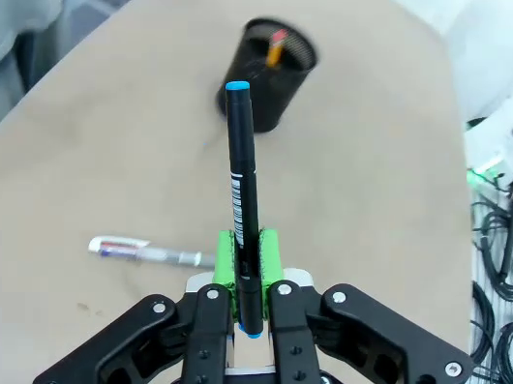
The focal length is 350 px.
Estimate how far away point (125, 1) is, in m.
1.832
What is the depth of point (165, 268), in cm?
28.4
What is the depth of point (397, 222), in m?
0.387
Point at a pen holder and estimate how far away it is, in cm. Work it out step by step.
Location: (274, 85)
Opposite edges: (234, 58), (296, 91)
Size in pixels = √((296 − 234)² + (91 − 58)²) = 70 px
Physical size ≈ 6.9 cm
Depth = focal length × physical size / size in pixels = 350 × 6.9 / 70 = 34.5 cm
